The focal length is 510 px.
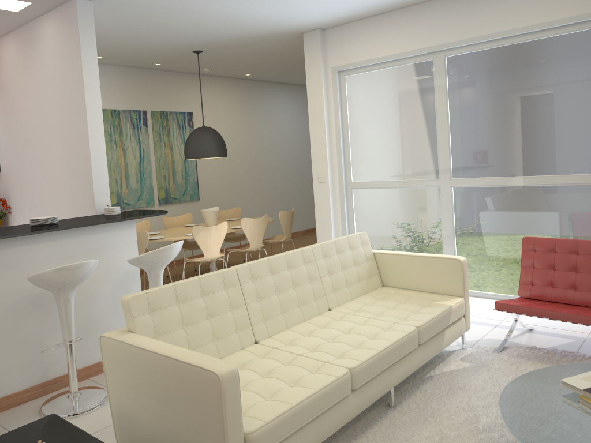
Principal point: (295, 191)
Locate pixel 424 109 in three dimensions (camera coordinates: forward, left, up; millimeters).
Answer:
(5663, -1430, 903)

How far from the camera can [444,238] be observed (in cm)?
563

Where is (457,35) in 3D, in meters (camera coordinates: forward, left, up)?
(5.28, -1.67, 1.61)

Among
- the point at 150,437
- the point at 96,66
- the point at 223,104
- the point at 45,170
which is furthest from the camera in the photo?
the point at 223,104

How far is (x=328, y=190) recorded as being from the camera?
6.42 m

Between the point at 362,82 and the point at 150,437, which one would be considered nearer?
the point at 150,437

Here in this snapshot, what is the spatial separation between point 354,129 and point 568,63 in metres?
2.42

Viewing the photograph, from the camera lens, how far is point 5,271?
11.6 feet

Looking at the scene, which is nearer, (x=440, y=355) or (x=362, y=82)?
(x=440, y=355)

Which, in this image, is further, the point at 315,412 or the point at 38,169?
the point at 38,169

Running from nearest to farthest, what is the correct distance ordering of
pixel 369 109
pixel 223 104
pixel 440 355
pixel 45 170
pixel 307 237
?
1. pixel 440 355
2. pixel 45 170
3. pixel 369 109
4. pixel 223 104
5. pixel 307 237

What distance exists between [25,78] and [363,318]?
171 inches

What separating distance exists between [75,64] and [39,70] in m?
0.76

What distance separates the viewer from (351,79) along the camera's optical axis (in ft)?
20.5

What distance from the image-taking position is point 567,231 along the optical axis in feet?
15.9

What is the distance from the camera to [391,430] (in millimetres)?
2927

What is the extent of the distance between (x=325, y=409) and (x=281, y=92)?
8488mm

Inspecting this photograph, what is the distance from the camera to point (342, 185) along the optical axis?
6.39 metres

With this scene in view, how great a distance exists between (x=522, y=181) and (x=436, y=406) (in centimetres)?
273

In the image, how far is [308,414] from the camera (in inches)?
97.1

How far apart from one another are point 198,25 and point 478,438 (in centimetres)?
489

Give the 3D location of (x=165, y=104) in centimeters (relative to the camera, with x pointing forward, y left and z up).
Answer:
(828, 211, 141)

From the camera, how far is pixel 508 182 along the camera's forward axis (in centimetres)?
514
